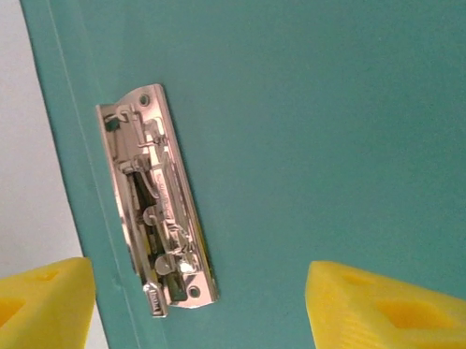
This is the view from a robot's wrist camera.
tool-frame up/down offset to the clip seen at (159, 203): Down 2.1 centimetres.
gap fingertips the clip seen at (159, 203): 6.8 centimetres.
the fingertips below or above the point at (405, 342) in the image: Above.
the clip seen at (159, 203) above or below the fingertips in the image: Above.
